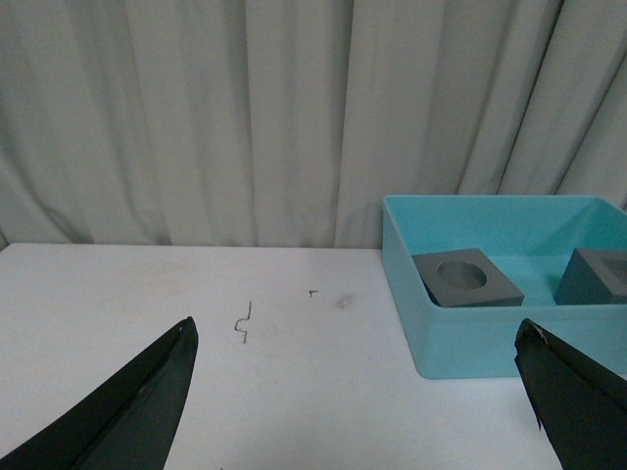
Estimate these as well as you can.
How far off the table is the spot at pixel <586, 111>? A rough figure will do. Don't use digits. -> Eight inches
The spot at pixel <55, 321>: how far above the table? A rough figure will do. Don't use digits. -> Zero inches
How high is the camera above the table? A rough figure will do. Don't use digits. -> Thirteen inches
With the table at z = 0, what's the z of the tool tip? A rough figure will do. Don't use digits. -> Ten inches
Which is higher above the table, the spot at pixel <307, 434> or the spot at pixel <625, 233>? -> The spot at pixel <625, 233>
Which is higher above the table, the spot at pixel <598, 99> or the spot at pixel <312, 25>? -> The spot at pixel <312, 25>
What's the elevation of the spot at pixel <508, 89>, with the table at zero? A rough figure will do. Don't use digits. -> Nine inches
